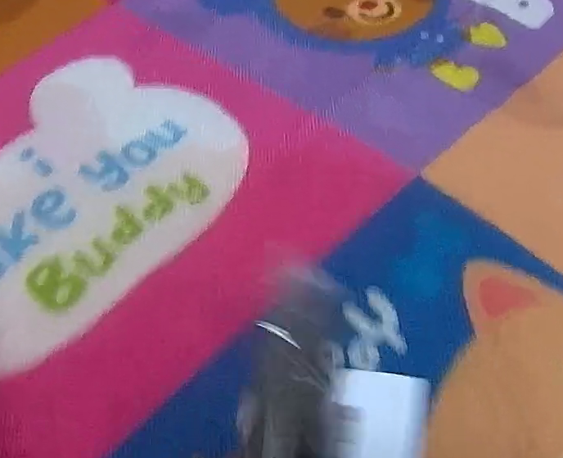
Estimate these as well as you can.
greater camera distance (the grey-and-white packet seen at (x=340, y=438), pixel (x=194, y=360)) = pixel (x=194, y=360)
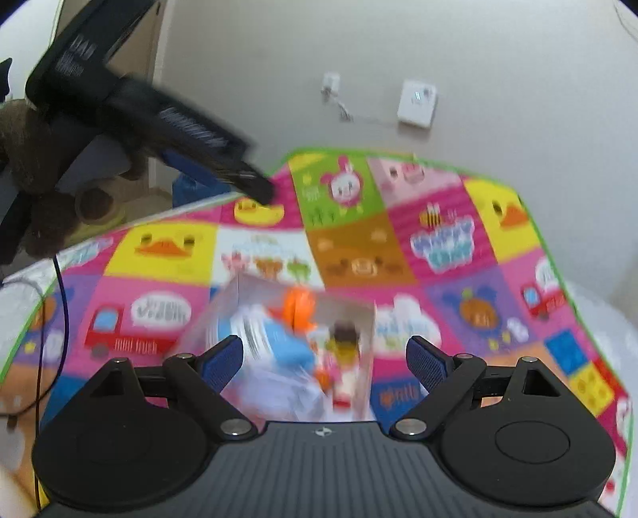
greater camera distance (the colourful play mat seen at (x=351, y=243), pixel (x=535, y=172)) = pixel (x=535, y=172)
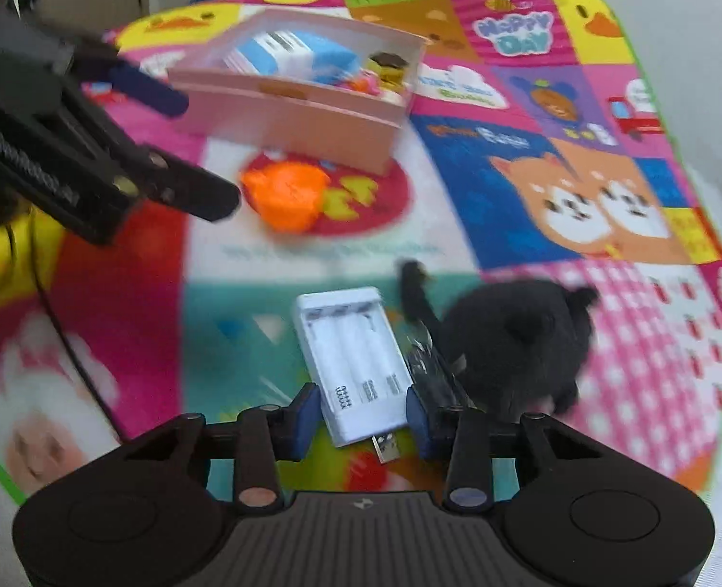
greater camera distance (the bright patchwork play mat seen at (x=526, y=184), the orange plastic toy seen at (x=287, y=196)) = bright patchwork play mat
